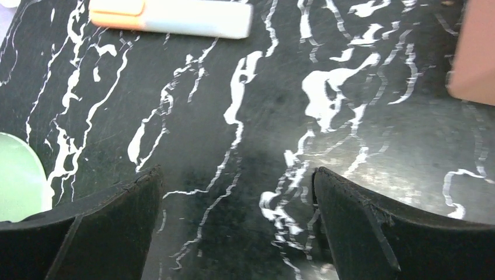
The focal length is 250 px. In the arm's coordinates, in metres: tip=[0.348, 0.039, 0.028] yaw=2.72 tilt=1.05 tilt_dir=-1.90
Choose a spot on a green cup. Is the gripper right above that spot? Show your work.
Green cup: at (26, 192)
Spot straight below the gripper: (242, 173)
Offset right in the picture ~ -0.150 m
Offset up in the picture ~ -0.012 m
Picture right, in the arm's axes = (cos(yaw), sin(yaw)) = (cos(2.72), sin(2.72)) = (-0.912, 0.409)
Picture up, in the arm's axes = (-sin(yaw), cos(yaw)) = (-0.409, -0.912)
Move = offset right * picture right + offset up * picture up = -0.150 * (-0.912, 0.409) + (-0.012) * (-0.409, -0.912) = (0.142, -0.050) m
Goal = tip + move = (0.348, 0.039) + (0.142, -0.050) = (0.490, -0.011) m
Length of the move = sqrt(0.142**2 + (-0.050)**2) = 0.151 m
Lined up (within 0.02 m)? 0.151 >= 0.02, so no
